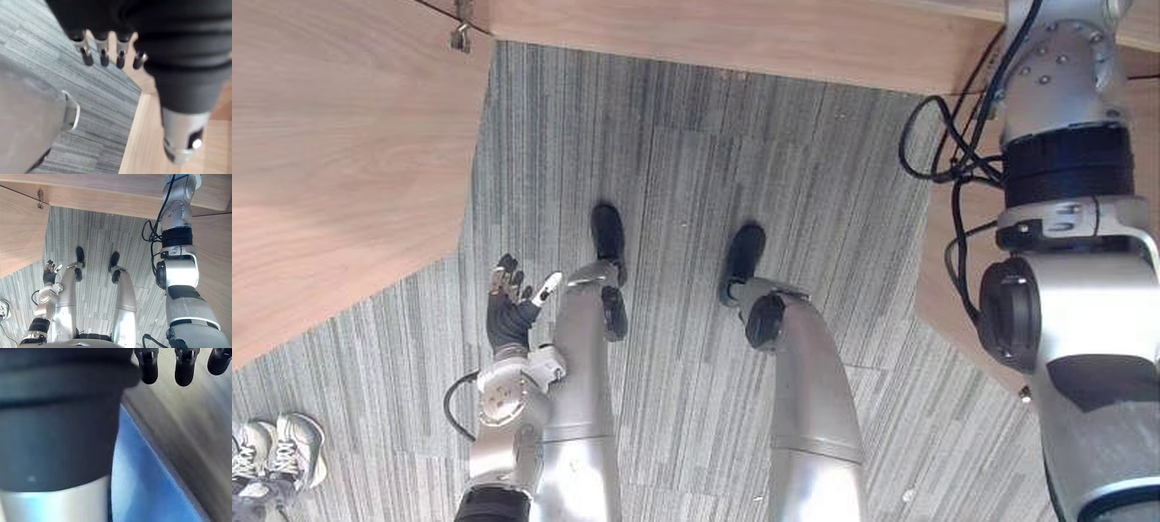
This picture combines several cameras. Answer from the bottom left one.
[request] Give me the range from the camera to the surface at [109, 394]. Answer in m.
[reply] About 0.048 meters.
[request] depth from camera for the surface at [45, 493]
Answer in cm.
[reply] About 5.0 centimeters.
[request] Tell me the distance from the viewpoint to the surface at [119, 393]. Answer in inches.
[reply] About 2.0 inches.
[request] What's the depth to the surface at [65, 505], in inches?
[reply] About 2.0 inches.
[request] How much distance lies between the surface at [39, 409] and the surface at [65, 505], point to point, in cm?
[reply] About 2.1 centimeters.
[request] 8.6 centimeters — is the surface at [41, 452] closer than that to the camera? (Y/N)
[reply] Y.
